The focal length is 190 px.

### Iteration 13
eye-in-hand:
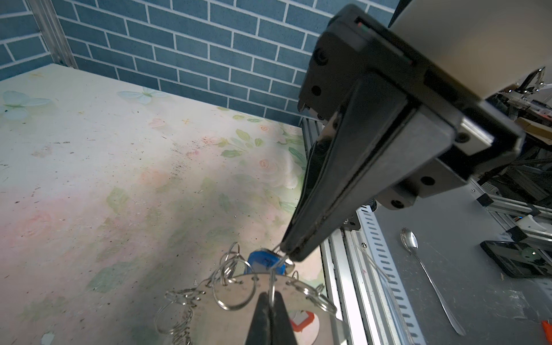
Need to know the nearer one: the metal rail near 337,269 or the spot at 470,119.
The spot at 470,119.

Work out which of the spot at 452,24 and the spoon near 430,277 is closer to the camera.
The spot at 452,24.

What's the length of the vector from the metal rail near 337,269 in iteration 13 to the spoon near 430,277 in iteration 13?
18.1 cm.

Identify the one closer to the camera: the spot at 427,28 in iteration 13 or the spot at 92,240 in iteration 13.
The spot at 427,28 in iteration 13.


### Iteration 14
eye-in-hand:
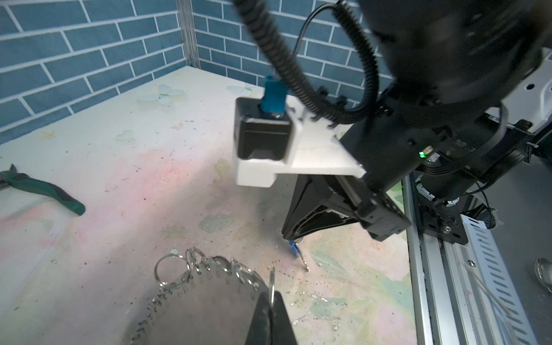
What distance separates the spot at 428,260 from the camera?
28.9 cm.

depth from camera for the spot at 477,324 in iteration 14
23.8 cm.

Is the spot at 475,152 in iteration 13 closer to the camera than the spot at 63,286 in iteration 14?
Yep.

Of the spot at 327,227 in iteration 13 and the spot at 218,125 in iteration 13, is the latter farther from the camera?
Yep.

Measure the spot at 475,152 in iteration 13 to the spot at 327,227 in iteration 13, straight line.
8.4 cm.

